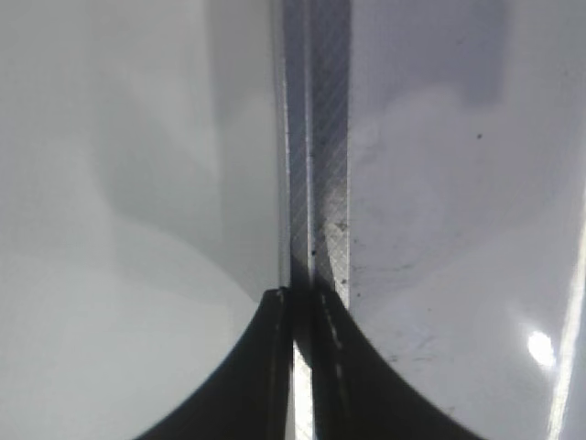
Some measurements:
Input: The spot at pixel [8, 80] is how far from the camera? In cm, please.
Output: 10.7 cm
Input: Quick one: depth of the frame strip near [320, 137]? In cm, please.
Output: 11.7 cm
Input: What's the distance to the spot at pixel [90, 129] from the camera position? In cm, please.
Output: 11.3 cm
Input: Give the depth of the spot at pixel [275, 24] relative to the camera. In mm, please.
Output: 111 mm
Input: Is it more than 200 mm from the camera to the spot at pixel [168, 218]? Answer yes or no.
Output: No
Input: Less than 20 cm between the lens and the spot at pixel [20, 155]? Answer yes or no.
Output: Yes
